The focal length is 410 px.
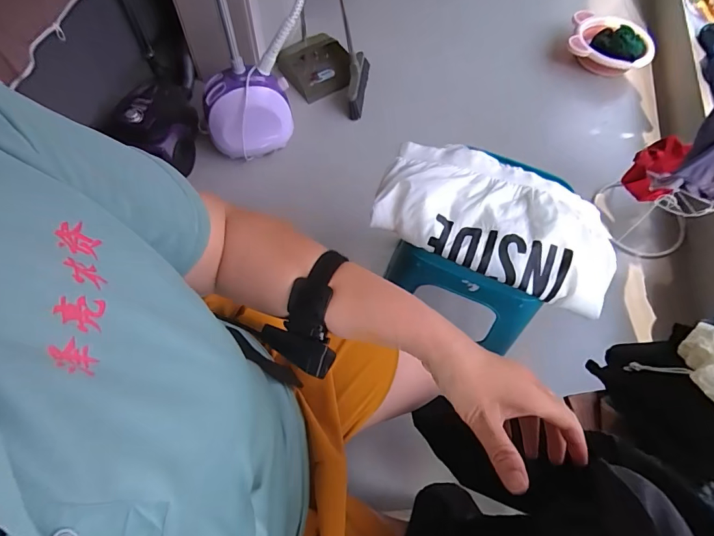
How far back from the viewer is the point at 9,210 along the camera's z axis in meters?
0.186

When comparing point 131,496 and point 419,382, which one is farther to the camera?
point 419,382

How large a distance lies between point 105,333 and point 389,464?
903 millimetres

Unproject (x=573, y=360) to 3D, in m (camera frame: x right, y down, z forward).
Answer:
(0.697, 0.296, 1.329)

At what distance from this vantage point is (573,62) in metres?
1.575

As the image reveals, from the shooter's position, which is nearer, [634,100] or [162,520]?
[162,520]

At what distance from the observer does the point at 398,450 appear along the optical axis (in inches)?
38.53

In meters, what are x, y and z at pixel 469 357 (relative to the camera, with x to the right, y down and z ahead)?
(0.092, 0.073, 0.335)

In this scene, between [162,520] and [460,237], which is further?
[460,237]

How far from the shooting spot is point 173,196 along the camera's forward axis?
1.063ft

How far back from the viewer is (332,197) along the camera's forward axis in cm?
198.9

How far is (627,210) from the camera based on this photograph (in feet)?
4.573

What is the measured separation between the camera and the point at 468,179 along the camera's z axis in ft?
2.497

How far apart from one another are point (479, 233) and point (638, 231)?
923mm

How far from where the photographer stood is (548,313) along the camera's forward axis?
4.545ft

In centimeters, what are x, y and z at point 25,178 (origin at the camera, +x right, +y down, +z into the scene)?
(-15.5, -4.2, 19.3)

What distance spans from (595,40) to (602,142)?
1.465 ft

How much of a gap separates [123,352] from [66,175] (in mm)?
96

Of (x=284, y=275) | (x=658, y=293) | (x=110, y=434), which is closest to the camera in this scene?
(x=110, y=434)

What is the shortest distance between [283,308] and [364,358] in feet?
0.696

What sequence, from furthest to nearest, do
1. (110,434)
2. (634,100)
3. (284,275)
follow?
1. (634,100)
2. (284,275)
3. (110,434)

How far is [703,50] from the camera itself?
56.54 inches

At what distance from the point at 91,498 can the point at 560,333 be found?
4.685 ft
